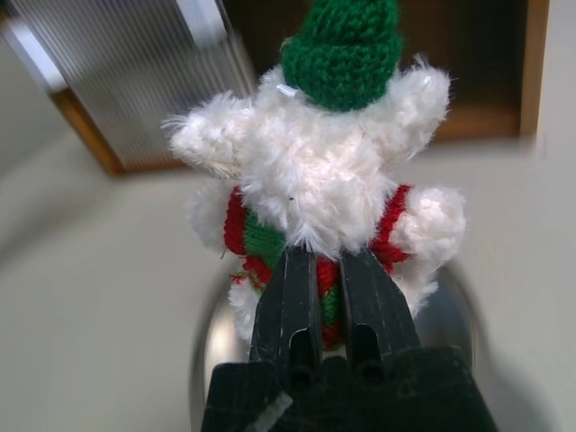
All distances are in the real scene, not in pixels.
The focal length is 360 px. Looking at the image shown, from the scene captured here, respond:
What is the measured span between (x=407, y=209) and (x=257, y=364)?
66mm

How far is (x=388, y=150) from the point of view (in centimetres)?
9.8

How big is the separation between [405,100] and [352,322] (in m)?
0.063

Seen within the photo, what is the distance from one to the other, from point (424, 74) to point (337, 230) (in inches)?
2.04

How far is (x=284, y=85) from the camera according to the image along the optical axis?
3.93 inches

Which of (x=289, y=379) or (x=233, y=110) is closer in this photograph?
(x=289, y=379)

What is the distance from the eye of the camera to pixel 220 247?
136 millimetres

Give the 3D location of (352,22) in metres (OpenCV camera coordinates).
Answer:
(0.017, -0.048, 0.085)

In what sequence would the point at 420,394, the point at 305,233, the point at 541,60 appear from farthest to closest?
the point at 541,60, the point at 305,233, the point at 420,394

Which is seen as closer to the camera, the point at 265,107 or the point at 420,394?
the point at 420,394

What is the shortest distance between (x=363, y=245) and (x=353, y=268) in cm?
1.1

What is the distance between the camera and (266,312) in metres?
0.073

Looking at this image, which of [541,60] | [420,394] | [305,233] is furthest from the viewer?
[541,60]

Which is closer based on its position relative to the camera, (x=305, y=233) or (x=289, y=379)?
(x=289, y=379)

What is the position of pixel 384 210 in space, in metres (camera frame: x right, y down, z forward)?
(0.029, -0.002, 0.102)

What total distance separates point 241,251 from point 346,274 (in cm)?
4.4

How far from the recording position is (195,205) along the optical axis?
136 millimetres

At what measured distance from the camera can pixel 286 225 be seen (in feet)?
0.304

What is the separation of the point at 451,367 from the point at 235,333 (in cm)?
14.2

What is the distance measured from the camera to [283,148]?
95 mm

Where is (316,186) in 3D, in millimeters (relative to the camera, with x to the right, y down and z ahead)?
(8, -8, 91)

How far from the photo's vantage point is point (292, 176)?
9.2cm

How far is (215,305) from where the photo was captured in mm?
207
